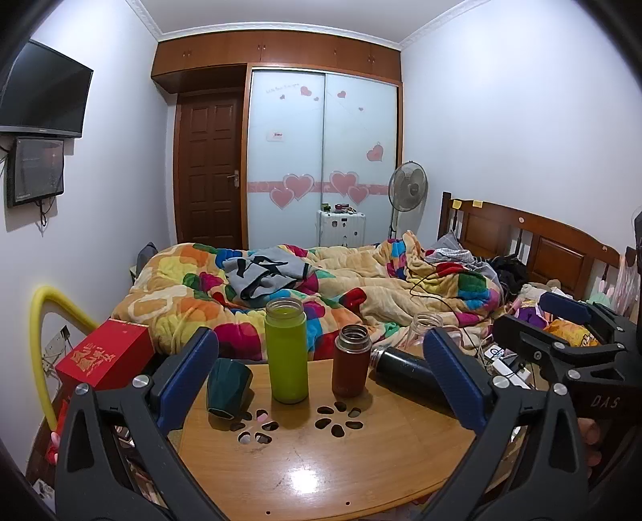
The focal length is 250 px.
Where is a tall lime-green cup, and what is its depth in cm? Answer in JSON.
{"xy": [286, 344], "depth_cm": 33.6}
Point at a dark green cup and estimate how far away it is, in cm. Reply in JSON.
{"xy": [230, 377], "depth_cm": 33.7}
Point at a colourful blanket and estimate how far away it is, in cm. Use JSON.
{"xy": [181, 291], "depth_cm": 72.9}
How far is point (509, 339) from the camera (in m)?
0.170
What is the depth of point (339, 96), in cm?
202.0
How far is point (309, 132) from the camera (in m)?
2.100
